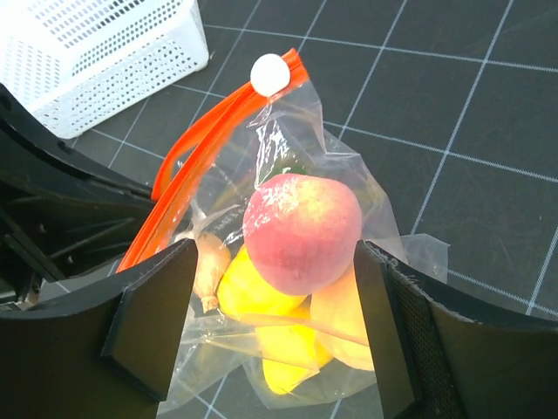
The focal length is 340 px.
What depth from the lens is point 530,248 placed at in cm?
28.2

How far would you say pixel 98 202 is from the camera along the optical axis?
17.5 cm

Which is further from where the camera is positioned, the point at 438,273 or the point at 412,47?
the point at 412,47

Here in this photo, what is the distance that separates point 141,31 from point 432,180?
0.519 meters

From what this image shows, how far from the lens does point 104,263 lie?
203 mm

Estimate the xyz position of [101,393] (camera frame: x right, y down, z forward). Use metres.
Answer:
(-0.040, 0.041, 0.076)

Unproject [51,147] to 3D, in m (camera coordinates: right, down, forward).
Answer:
(-0.114, -0.031, 0.168)

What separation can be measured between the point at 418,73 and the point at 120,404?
0.391 metres

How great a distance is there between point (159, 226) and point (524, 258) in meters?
0.287

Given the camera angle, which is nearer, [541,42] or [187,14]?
[541,42]

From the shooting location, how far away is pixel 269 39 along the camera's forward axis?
0.460 meters

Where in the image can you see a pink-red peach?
(302, 231)

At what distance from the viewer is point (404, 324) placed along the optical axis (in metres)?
0.090

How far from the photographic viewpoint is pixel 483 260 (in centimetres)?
29.1

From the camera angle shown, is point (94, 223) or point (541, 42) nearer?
point (94, 223)

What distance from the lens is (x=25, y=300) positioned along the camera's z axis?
6.82 inches

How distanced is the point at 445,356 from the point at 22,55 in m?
0.741

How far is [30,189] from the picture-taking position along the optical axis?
0.150 meters
